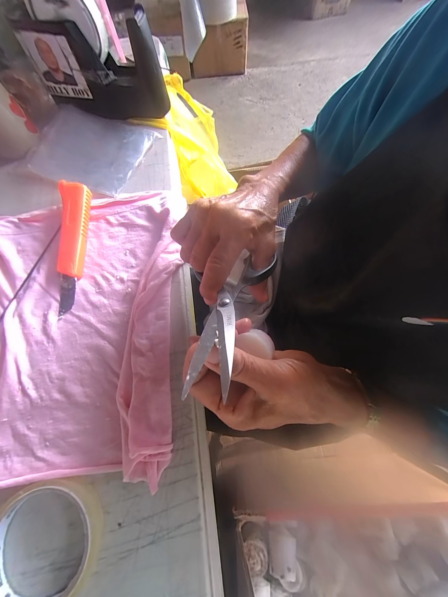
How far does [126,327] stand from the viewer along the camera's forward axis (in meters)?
0.238

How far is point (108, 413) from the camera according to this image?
21.0 centimetres

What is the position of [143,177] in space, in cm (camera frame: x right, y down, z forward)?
(-11.5, -17.2, 31.4)

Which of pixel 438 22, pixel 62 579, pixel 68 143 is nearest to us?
pixel 438 22

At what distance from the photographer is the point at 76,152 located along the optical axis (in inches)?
12.98

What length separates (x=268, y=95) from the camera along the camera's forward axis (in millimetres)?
1451

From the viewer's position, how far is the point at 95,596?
0.171 metres

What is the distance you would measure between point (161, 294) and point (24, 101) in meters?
0.415

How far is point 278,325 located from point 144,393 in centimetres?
24.3

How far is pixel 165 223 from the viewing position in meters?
0.270

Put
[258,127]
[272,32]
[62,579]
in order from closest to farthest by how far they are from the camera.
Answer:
[62,579], [258,127], [272,32]

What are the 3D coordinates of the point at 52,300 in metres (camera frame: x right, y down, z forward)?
(-0.195, 0.002, 0.250)

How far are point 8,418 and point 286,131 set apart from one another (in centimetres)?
174.2

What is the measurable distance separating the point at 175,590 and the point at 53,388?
0.196m

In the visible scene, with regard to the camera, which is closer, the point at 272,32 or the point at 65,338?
the point at 65,338

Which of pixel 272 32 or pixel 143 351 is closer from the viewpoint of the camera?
pixel 143 351

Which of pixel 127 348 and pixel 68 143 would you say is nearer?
pixel 127 348

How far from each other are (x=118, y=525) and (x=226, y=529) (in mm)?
412

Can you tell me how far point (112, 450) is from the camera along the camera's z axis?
0.199 metres

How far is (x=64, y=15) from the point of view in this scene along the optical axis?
279 millimetres

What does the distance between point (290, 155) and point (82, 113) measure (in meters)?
0.338

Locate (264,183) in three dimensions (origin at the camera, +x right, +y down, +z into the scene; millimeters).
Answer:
(42, -120, 230)

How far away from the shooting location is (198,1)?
112.0 cm
